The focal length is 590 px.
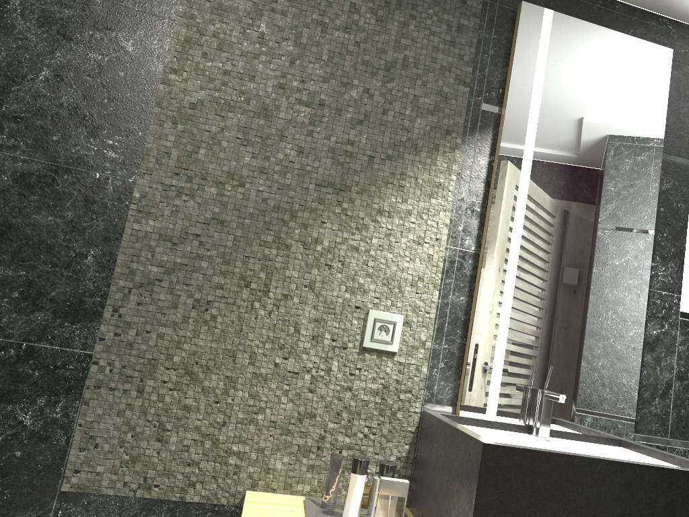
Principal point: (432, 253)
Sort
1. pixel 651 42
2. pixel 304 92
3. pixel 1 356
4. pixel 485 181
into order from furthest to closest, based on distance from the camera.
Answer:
pixel 651 42 > pixel 485 181 > pixel 304 92 > pixel 1 356

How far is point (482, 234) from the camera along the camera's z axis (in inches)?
85.0

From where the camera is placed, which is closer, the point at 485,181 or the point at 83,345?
the point at 83,345

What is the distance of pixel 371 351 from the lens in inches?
78.9

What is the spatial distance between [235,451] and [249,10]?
148cm

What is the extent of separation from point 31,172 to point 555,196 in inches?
68.5

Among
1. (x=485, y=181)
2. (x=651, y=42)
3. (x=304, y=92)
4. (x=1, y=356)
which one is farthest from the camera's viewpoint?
(x=651, y=42)

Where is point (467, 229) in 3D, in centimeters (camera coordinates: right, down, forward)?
(13, -9, 215)

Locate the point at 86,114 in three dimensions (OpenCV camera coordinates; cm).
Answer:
(-110, -45, 187)

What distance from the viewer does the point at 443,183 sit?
2144mm

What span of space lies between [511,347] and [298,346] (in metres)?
0.74

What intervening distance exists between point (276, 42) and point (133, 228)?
2.61 feet

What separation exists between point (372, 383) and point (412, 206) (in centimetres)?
63

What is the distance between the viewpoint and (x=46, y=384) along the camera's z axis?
68.9 inches

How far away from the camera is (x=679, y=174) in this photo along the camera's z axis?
2.41m

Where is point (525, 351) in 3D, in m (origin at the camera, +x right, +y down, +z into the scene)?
(0.33, 0.35, 2.10)

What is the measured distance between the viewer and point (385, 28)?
2158 mm

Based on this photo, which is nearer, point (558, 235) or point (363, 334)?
point (363, 334)

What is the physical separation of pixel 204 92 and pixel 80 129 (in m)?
0.40

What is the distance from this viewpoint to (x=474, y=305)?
2085mm

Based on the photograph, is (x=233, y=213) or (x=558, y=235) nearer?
(x=233, y=213)

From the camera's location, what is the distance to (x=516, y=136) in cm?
219

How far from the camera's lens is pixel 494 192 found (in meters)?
2.14
